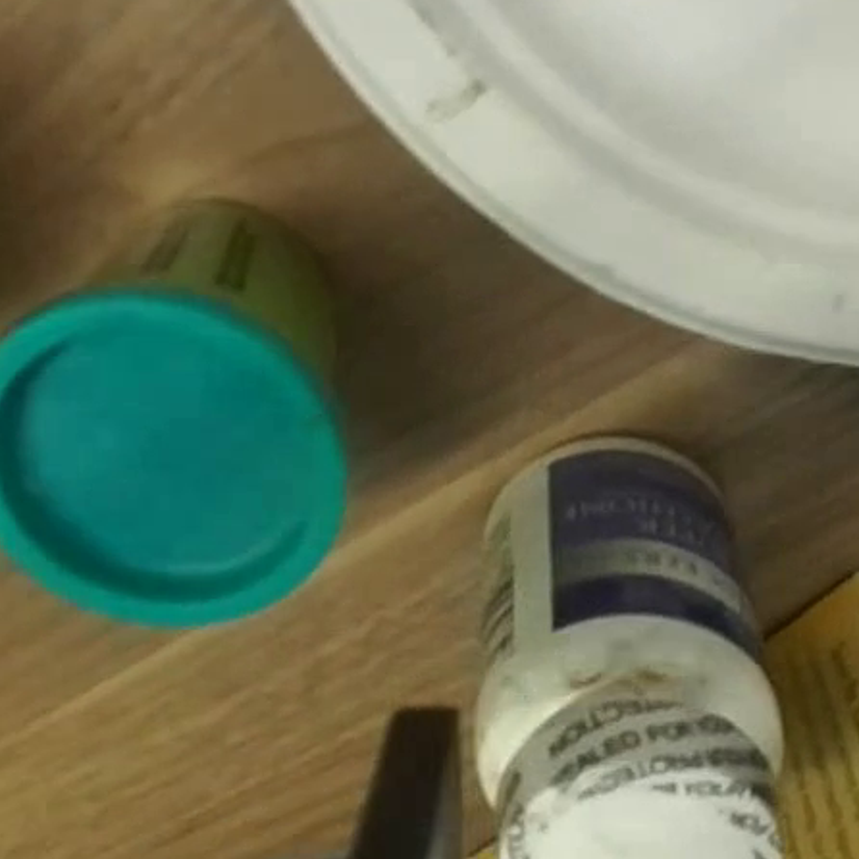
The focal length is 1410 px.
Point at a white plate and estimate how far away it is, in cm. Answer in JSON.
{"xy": [736, 68], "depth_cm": 21.3}
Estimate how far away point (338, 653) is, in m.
0.28
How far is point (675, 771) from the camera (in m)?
0.19
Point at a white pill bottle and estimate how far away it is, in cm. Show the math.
Location: (624, 698)
Edges: (478, 701), (775, 701)
Size in pixels = 775 - 478 = 297 px
Real size ≈ 4.3 cm
Depth = focal length * real size / size in pixels = 1410 * 4.3 / 297 = 20.4 cm
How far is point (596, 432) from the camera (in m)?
0.25
